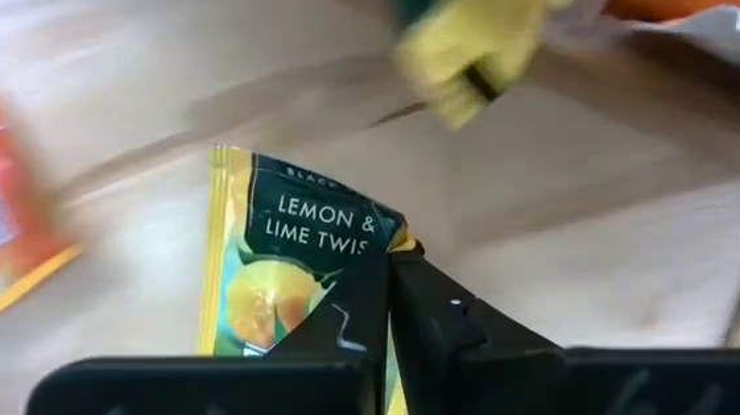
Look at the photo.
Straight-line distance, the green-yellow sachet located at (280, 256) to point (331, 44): 6.0 cm.
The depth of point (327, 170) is 12.7 cm.
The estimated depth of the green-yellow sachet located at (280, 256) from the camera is 11.5 cm.
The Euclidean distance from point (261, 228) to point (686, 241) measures 11.9 cm.
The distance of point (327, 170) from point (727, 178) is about 10.9 cm.
